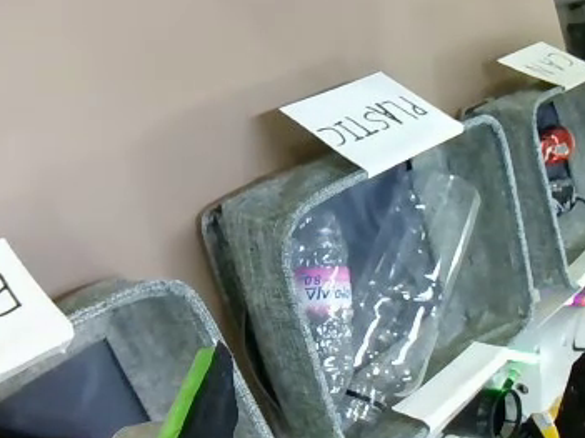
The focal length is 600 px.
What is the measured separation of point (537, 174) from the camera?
587 millimetres

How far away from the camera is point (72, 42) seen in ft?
1.280

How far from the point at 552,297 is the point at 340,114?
34.2 centimetres

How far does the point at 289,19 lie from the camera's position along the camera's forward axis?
1.686ft

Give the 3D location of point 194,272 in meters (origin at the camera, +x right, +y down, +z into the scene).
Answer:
(-0.073, 0.039, 0.445)

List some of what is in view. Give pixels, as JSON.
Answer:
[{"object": "red can", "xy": [555, 147]}]

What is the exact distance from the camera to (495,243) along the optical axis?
1.913ft

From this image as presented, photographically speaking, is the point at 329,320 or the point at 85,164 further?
the point at 329,320

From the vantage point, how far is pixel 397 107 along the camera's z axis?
19.38 inches

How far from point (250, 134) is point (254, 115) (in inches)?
0.64

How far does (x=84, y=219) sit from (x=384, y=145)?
0.729 ft

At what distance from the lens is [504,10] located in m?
0.748

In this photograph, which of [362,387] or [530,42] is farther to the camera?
[530,42]

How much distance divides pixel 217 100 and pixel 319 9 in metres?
0.148

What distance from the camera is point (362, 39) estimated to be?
0.572 m

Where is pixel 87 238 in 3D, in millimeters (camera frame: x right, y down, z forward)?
(-139, 13, 394)

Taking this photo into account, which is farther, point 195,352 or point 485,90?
point 485,90

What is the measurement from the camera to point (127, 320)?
0.392m
